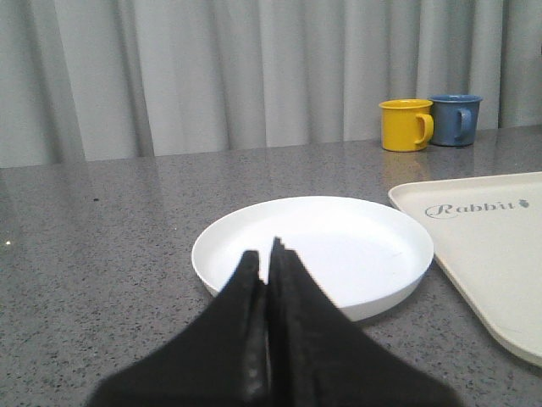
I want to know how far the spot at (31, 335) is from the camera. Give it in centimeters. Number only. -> 27.7
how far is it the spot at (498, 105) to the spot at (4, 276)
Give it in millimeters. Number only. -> 739
